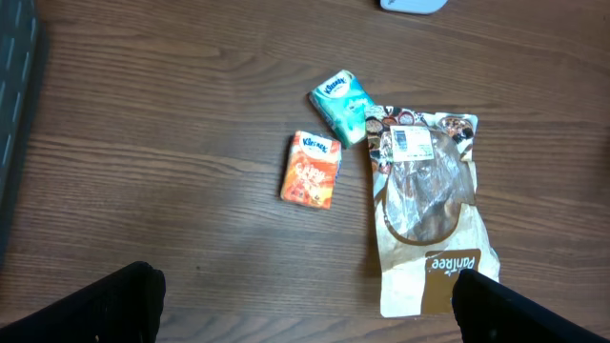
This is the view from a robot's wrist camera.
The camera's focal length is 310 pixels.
Please tell me the depth of pixel (320,110) as seen from the camera. Roughly is fine. Write numbers in words.
Answer:
three hundred forty-three millimetres
Pixel (130,73) — depth? Roughly is fine. Write numbers in words.
Answer:
three hundred eighteen millimetres
What depth would a depth sensor at the camera report for pixel (53,27)? Roughly is fine. Write numbers in words.
Answer:
three hundred eight millimetres
distance from pixel (121,47) to pixel (53,27)? Roughly is fine. Write numbers in words.
Answer:
sixty-four millimetres
Please tell me the depth of pixel (351,82) as seen from the camera. Roughly is fine. Write numbers in words.
Answer:
three hundred forty-five millimetres
Is pixel (427,167) in excess of 200 millimetres from the lens?
Answer:
yes
depth of pixel (121,47)
Roughly is fine. Write numbers in words.
Answer:
three hundred twenty millimetres
What's the depth to pixel (440,253)? Roughly is fine. Write numbers in words.
Answer:
three hundred fifteen millimetres
